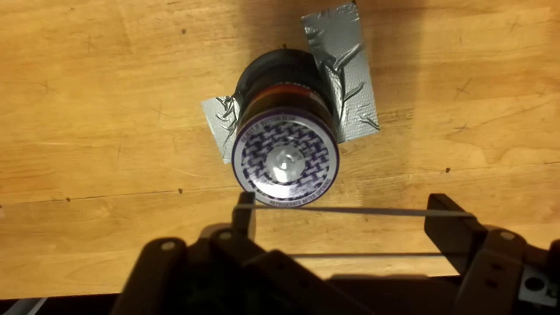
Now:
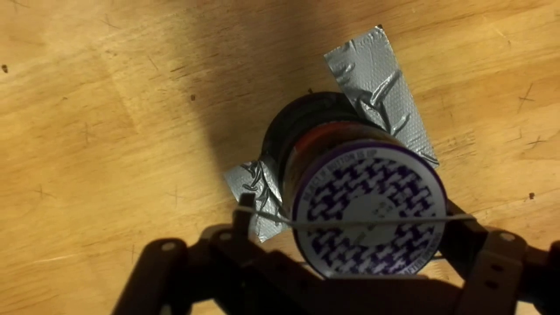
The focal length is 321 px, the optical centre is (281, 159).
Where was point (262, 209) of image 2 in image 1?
[229, 137]
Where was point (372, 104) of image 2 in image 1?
[335, 69]
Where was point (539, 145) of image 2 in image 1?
[463, 130]
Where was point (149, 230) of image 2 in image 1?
[134, 136]
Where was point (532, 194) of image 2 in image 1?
[448, 169]
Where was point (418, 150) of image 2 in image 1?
[365, 115]
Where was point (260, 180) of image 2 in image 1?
[231, 113]
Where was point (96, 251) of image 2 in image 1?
[89, 144]
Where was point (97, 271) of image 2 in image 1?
[89, 160]
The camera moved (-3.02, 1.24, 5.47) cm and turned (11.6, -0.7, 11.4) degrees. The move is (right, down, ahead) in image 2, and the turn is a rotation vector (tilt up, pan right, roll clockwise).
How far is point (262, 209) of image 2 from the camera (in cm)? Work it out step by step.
Match in image 1: (229, 137)
Lens distortion: small
With the camera's turn undone = (229, 137) rotated by (-11.6, 0.7, -11.4) degrees = (236, 212)
Parallax in x = 236 - 262 = -26 px
Pixels from centre = 236 - 281 = -45 px
Depth = (focal length * move right - pixels from centre * move ahead) / parallax = (321 * (-3.02) - (-45) * 5.47) / (-26) = (-969.42 - (-246.15)) / (-26) = -723.27 / (-26) = 27.8 cm
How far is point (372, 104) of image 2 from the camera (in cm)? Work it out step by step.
Match in image 1: (335, 69)
Lens distortion: small
With the camera's turn undone = (335, 69) rotated by (-11.6, 0.7, -11.4) degrees = (325, 127)
Parallax in x = 325 - 372 = -47 px
Pixels from centre = 325 - 281 = 44 px
Depth = (focal length * move right - pixels from centre * move ahead) / parallax = (321 * (-3.02) - 44 * 5.47) / (-47) = (-969.42 - 240.68) / (-47) = -1210.1 / (-47) = 25.7 cm
